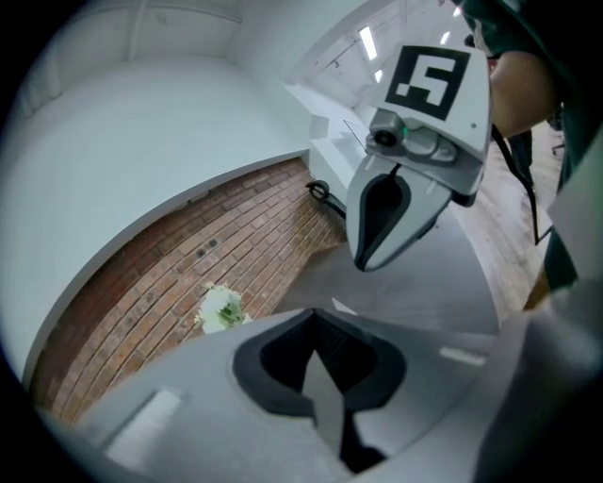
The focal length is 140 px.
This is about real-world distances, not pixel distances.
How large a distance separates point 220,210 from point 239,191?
0.563 feet

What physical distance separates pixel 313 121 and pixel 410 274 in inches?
51.42

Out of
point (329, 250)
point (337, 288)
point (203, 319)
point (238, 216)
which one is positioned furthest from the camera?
point (329, 250)

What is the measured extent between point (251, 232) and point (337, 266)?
0.485 metres

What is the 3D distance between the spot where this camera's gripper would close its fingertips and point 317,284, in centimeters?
54.3

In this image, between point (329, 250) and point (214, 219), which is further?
point (329, 250)

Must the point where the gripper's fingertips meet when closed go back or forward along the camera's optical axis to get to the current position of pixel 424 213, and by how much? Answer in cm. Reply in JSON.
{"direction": "back", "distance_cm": 2.0}

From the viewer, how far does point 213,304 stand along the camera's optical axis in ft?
0.903

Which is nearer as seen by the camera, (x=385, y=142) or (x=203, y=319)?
(x=385, y=142)

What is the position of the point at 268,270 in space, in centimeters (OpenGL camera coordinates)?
(-20.1, -16.9, -74.3)

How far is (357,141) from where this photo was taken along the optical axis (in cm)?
217.5

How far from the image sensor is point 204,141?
0.560m

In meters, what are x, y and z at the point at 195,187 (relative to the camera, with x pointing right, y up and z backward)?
(-0.473, 0.222, -0.498)

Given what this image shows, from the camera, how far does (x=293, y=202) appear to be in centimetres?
100.8

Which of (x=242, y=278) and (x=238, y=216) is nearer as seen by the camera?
(x=242, y=278)

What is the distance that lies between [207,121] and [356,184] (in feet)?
3.299

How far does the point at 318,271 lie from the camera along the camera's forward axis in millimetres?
720

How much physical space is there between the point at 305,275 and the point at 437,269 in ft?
1.971

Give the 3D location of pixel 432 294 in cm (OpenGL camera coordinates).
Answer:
(30.3, -13.4, -26.0)

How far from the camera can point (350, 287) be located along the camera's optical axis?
1.595ft

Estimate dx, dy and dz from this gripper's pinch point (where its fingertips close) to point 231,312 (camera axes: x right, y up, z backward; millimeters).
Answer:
(-187, -123, -184)

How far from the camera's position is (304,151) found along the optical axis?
3.679 feet

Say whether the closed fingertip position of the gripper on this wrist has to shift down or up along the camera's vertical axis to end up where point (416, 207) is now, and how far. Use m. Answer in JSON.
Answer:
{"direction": "up", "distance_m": 0.079}

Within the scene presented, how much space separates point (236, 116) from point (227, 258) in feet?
3.118

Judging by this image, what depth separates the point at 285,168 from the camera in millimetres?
1063

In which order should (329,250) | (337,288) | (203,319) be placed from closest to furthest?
(203,319), (337,288), (329,250)

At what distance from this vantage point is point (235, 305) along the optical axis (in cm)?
30.5
